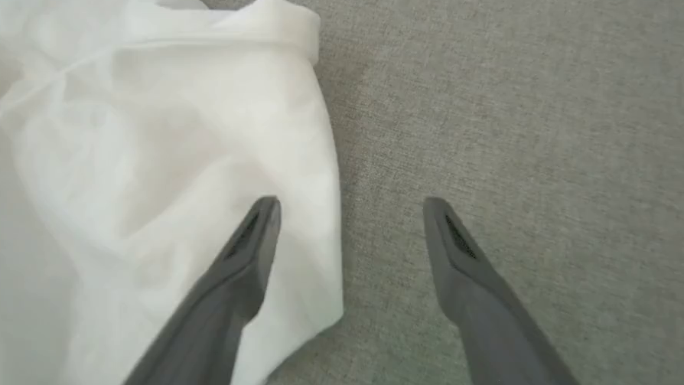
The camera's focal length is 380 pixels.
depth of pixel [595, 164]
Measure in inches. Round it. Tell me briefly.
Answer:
The estimated depth of pixel [595, 164] from the camera is 6 in.
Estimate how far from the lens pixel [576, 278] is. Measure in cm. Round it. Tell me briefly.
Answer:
Pixel [576, 278] sits 14 cm from the camera.
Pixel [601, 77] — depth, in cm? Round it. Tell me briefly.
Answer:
Relative to the camera, pixel [601, 77] sits at a depth of 17 cm.
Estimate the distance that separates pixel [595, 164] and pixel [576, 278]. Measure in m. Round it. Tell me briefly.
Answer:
The Euclidean distance from pixel [595, 164] to pixel [576, 278] measures 0.05 m.
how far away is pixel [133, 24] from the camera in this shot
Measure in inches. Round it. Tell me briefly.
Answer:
The camera sees pixel [133, 24] at a depth of 7 in.
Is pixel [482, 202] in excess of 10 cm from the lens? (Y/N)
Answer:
Y
